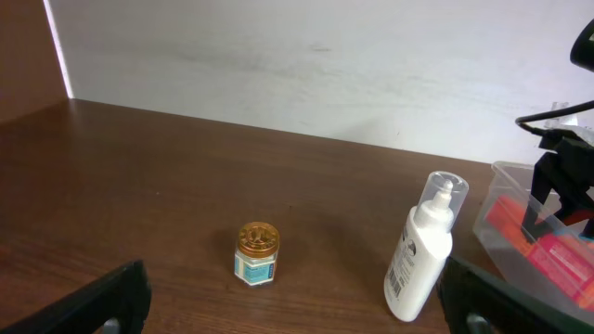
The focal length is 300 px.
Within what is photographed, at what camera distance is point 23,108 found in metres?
0.58

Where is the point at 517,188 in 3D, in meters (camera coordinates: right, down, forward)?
(0.250, 0.024, 0.339)

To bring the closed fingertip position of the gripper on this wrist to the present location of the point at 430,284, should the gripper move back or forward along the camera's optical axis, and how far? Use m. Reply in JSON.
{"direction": "forward", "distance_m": 0.152}

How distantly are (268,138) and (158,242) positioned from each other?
1.054 ft

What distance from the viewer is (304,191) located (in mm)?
450

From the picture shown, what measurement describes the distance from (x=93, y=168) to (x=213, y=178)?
0.17m

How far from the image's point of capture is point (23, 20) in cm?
55.6

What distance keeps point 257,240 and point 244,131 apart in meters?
0.38

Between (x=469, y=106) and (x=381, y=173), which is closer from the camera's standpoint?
(x=381, y=173)

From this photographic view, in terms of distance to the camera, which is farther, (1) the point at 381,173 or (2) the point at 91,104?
(2) the point at 91,104

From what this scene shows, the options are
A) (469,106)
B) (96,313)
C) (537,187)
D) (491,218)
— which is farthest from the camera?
(469,106)

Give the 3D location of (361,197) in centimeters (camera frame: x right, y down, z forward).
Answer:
(9.6, 4.4, 45.5)

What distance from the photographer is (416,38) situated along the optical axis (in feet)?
1.74

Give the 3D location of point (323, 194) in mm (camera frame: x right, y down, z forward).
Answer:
(38, 40, 450)

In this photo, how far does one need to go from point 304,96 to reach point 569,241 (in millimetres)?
460

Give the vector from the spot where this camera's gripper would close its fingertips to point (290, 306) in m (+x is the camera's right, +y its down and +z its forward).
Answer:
(-0.006, 0.095, 0.183)

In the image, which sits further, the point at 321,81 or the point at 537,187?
the point at 321,81

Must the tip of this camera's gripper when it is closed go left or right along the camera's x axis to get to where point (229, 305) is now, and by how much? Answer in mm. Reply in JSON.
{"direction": "left", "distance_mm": 61}

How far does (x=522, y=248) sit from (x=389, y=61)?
37.4 cm

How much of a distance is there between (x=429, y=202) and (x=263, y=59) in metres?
0.45

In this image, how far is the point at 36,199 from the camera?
365 mm

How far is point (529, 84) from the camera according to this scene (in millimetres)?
541

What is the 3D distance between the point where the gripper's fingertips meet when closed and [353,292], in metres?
0.23

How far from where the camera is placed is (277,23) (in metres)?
0.55

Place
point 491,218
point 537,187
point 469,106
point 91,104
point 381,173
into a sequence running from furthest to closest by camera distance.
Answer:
point 91,104, point 469,106, point 381,173, point 491,218, point 537,187

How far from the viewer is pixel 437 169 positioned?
56.9 centimetres

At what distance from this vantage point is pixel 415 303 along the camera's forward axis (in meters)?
0.26
